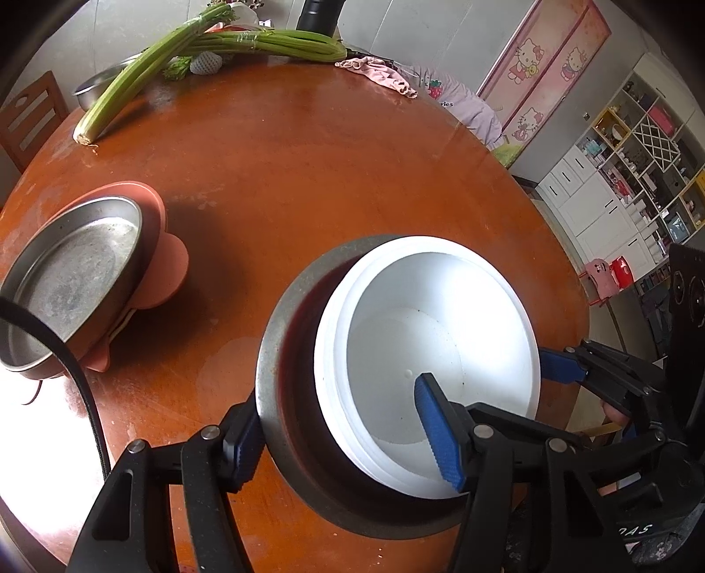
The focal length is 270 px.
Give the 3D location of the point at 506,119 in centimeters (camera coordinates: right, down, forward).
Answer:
(111.9, -134.5, 133.4)

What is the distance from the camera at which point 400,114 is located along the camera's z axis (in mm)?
360

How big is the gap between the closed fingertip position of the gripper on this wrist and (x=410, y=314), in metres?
0.048

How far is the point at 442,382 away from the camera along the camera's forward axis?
140 millimetres

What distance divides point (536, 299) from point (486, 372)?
0.176 metres

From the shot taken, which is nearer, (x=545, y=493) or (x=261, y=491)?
(x=545, y=493)

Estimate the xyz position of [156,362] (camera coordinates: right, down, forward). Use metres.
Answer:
(-0.112, 0.032, 0.125)

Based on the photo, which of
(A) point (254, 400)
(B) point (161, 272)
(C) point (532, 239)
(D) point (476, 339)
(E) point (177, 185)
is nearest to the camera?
(A) point (254, 400)

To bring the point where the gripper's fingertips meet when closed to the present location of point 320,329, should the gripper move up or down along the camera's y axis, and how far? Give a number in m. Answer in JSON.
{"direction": "up", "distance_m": 0.028}

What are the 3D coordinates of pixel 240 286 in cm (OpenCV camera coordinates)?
(-6.9, -1.3, 16.1)

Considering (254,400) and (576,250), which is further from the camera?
(576,250)

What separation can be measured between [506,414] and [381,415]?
0.060 meters

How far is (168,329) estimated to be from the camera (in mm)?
135

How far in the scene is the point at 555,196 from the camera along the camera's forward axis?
6.995 feet

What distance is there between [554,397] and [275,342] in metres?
0.257

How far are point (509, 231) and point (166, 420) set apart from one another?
14.95 inches

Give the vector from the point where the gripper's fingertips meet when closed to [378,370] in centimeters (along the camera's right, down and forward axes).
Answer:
(1.5, -0.3, 0.3)

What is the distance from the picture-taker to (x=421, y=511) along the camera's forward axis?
0.287 ft

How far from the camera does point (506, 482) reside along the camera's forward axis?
0.052 metres

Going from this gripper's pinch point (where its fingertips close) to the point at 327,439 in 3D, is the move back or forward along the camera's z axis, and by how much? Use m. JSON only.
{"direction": "back", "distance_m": 0.035}

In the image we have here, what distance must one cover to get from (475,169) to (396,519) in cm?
42.7

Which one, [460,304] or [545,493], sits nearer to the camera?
[545,493]

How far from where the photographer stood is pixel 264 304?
16.0 cm

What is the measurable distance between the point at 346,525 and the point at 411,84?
0.801 meters

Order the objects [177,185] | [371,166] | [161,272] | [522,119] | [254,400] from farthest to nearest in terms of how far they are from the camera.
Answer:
[522,119], [371,166], [177,185], [161,272], [254,400]

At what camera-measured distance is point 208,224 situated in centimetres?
17.3

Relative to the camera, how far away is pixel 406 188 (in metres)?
0.254
